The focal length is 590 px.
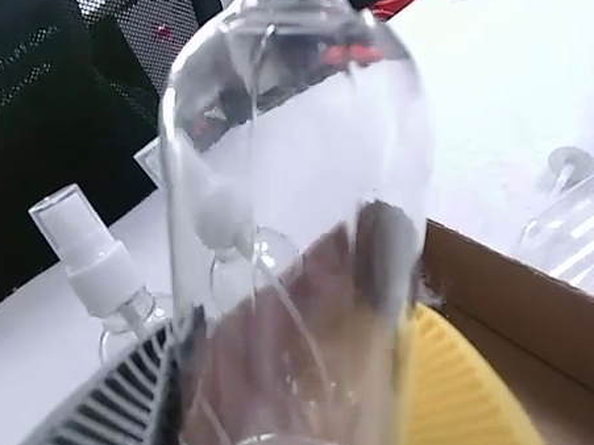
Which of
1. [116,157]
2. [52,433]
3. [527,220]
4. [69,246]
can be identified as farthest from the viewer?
[116,157]

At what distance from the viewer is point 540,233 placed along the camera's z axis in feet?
1.042

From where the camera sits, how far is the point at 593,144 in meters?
0.362

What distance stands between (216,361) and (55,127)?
52.2 centimetres

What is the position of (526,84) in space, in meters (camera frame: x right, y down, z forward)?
(0.167, -0.101, 0.448)

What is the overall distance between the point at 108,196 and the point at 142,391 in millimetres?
561

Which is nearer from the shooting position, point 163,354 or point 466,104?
point 163,354

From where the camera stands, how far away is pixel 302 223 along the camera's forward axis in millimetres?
95

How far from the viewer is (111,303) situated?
0.639 ft

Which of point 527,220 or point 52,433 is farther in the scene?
point 527,220

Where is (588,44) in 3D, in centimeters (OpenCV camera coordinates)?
(21.9, -13.5, 46.4)

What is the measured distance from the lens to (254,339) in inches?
3.86

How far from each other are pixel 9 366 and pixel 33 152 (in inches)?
9.43

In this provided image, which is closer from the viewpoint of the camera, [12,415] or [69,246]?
[69,246]

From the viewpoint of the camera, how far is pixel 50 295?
0.452 meters

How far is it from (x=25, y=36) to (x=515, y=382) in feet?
1.511

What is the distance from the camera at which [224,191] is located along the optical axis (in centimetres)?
9.2

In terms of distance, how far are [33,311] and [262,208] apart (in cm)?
40.5

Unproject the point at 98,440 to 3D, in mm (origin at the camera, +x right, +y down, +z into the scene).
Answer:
(-30, 33, 88)

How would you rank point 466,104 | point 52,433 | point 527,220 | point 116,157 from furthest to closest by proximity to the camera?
1. point 116,157
2. point 466,104
3. point 527,220
4. point 52,433

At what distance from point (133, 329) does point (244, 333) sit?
11.7 cm

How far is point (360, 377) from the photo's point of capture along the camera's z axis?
104 mm

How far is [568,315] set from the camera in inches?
8.87
